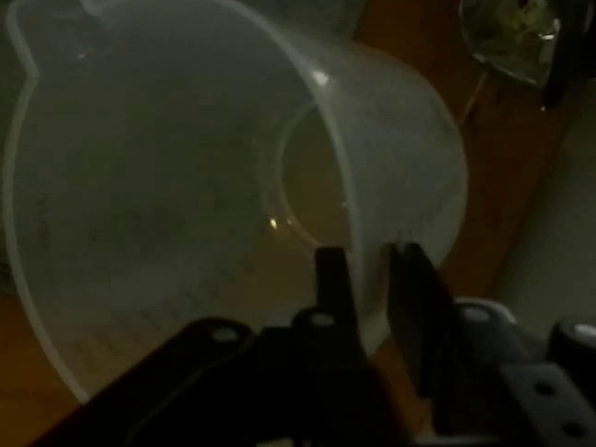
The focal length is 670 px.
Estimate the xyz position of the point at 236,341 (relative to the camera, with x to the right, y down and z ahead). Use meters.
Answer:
(-0.011, 0.021, 0.118)

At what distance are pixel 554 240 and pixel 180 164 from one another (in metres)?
0.268

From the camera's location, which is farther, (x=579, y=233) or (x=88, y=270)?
(x=579, y=233)

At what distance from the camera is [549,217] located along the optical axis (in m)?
0.436

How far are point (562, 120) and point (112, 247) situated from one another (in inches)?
12.38

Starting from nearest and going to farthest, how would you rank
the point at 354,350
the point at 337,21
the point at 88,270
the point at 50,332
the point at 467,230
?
the point at 354,350 < the point at 50,332 < the point at 88,270 < the point at 337,21 < the point at 467,230

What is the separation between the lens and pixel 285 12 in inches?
11.78

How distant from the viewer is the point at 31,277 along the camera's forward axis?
0.213 metres

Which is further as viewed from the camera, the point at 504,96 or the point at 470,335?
the point at 504,96

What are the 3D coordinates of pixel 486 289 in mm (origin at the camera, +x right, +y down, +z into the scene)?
(114, 40, 422)

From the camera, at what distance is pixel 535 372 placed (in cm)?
10.7

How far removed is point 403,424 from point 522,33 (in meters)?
0.270

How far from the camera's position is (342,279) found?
149mm

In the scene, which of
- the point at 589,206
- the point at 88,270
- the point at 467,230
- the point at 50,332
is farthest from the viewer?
the point at 589,206

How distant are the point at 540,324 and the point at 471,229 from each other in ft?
0.243

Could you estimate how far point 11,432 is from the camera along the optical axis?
0.264m

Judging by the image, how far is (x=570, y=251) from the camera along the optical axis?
427 mm

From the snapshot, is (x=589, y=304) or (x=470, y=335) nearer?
(x=470, y=335)

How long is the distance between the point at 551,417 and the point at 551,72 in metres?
0.259

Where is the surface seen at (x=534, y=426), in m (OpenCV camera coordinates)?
(0.031, 0.027, 0.093)

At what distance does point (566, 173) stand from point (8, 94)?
0.342m

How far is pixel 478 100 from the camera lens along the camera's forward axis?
1.276 feet

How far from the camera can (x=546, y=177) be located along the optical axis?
44.1 cm
